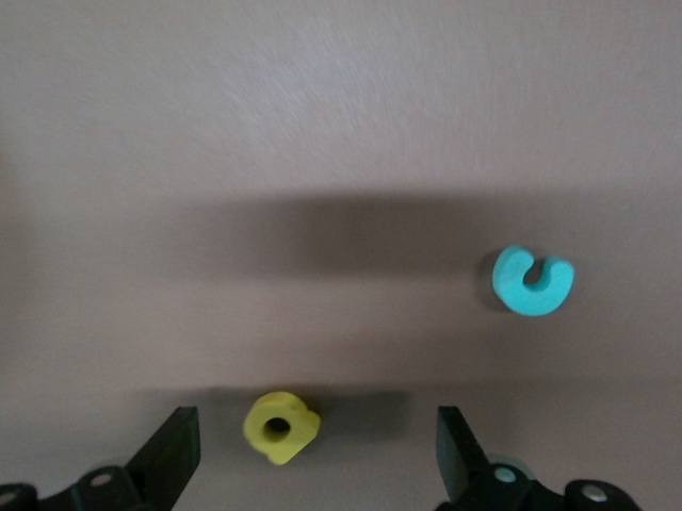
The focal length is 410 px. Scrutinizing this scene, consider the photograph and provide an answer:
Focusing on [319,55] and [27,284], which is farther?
[27,284]

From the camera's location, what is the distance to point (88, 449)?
0.171m

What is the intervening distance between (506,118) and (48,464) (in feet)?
0.741

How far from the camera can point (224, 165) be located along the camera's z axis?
14.2cm

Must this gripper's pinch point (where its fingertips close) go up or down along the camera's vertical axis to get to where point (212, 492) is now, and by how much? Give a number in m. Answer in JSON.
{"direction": "down", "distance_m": 0.036}

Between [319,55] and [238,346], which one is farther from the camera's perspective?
[238,346]

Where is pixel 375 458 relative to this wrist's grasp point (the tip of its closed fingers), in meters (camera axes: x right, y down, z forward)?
(0.023, 0.018, 0.001)

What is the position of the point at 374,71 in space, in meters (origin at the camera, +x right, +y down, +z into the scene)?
(0.010, -0.061, 0.133)

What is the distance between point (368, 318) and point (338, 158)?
59 mm

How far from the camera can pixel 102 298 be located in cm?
15.5

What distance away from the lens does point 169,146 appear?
0.464 feet

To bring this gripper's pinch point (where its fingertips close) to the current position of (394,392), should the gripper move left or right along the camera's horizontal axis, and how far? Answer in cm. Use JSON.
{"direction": "right", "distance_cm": 3.0}

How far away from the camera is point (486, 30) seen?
129mm

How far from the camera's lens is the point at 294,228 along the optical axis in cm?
14.6

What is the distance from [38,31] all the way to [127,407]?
139 mm

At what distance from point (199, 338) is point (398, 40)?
4.95 inches

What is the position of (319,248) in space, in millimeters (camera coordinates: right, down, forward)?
(-9, -4, 147)

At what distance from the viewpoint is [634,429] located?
158mm

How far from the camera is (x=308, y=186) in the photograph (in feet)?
0.467

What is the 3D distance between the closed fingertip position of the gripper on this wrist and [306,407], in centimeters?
0.7

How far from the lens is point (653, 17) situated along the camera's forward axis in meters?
0.126

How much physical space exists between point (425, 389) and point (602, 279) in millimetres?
75

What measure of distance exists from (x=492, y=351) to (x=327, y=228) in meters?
0.076

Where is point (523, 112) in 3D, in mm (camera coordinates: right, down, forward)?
(58, -48, 134)
